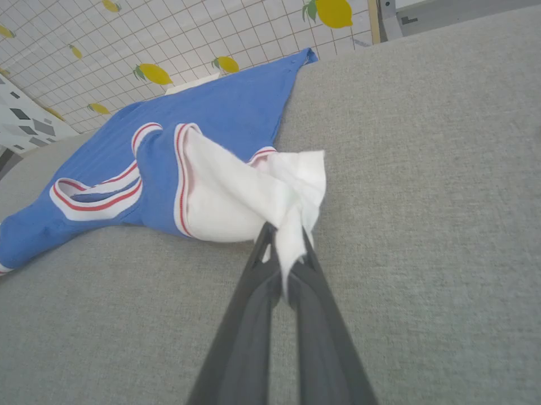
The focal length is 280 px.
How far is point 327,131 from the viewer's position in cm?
22.8

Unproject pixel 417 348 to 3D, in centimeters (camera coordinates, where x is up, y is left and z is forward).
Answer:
(-6.9, -7.0, 12.9)

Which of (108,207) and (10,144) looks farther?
(10,144)

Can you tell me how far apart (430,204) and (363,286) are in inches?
2.49

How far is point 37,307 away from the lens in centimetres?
25.5

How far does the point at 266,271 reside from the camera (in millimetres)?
79

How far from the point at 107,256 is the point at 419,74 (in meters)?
0.313

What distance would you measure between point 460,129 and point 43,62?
124.7 cm

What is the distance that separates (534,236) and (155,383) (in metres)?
0.227

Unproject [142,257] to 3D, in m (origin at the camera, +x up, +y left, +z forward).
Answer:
(-0.046, 0.106, 0.231)

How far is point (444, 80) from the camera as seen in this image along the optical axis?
214 mm

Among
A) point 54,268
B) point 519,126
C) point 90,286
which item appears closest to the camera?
point 519,126

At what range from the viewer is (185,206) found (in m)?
0.163

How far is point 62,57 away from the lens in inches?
35.43

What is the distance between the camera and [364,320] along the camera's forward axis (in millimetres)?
143

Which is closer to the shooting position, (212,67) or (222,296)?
(222,296)

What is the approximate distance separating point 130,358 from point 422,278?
19.0cm

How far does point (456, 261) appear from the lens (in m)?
0.142

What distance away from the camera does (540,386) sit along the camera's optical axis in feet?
0.347

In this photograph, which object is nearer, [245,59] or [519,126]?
[519,126]

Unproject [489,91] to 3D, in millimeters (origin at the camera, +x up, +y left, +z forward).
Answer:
(79, -156, 192)

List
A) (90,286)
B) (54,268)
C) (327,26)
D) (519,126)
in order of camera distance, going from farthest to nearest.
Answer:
(327,26) → (54,268) → (90,286) → (519,126)

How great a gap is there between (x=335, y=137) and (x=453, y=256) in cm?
12.0
